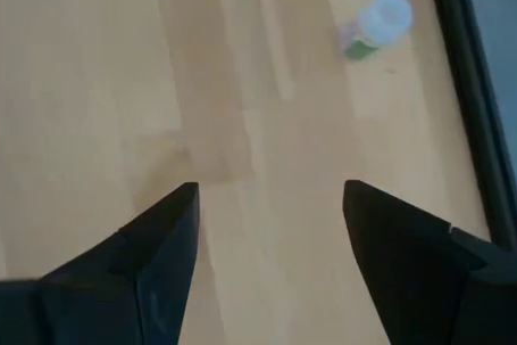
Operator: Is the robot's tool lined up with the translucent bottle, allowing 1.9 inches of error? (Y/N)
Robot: N
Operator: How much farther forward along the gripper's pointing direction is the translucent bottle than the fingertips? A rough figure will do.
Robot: about 7 inches
